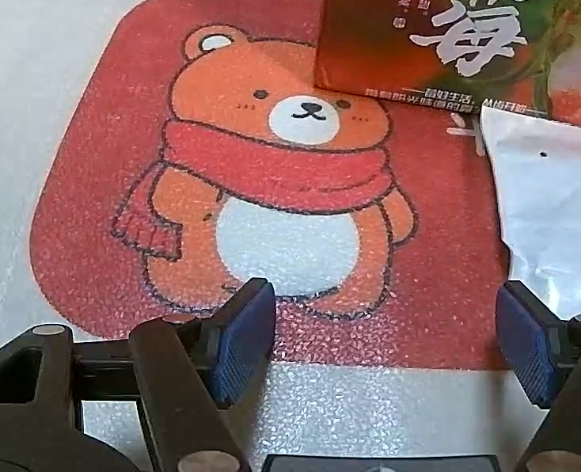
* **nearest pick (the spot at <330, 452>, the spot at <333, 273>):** the spot at <330, 452>
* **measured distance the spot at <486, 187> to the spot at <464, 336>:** 6.4 cm
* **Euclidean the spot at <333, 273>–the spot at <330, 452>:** 5.8 cm
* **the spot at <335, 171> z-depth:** 21.1 cm
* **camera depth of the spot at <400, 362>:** 17.1 cm
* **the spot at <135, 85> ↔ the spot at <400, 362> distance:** 14.7 cm
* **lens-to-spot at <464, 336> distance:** 17.6 cm
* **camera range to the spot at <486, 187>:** 21.1 cm
